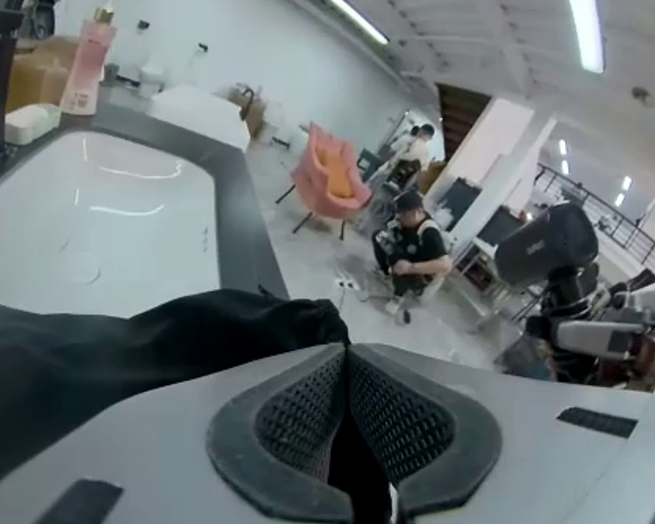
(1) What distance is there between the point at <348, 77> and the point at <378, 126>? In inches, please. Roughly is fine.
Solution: 50 in
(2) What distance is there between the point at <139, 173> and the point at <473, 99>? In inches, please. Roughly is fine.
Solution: 186 in
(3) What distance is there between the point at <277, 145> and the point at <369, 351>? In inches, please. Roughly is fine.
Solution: 190 in
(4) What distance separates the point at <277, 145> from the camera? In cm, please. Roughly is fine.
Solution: 424 cm
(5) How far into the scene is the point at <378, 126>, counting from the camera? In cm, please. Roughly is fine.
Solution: 463 cm
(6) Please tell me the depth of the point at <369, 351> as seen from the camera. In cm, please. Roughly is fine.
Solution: 10 cm
